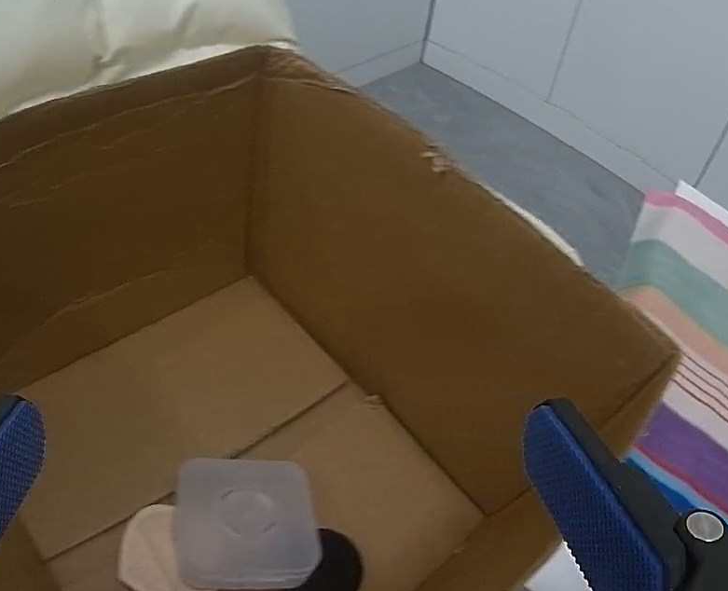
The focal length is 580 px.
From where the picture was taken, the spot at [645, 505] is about 0.077 meters away.
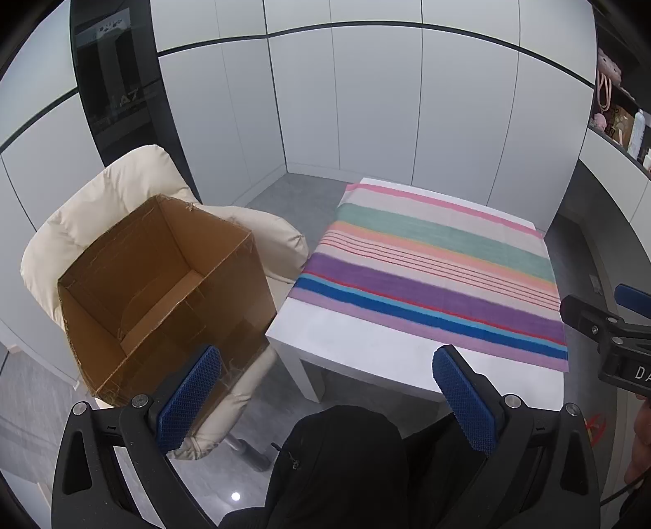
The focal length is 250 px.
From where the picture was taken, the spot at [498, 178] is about 1.066 meters away.
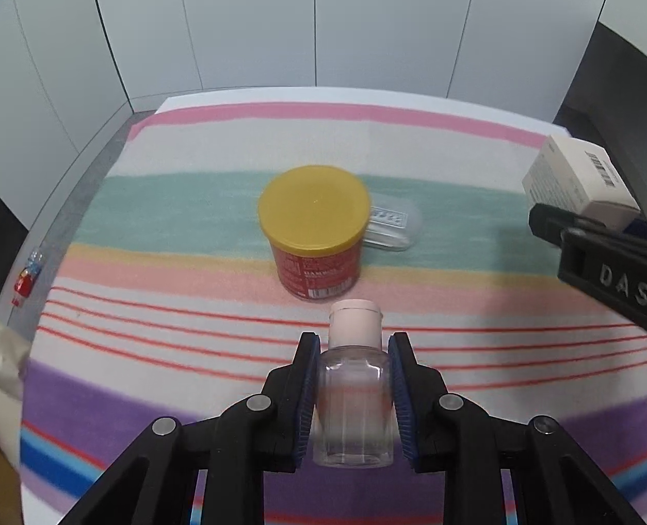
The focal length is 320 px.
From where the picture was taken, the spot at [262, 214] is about 0.152 meters away.
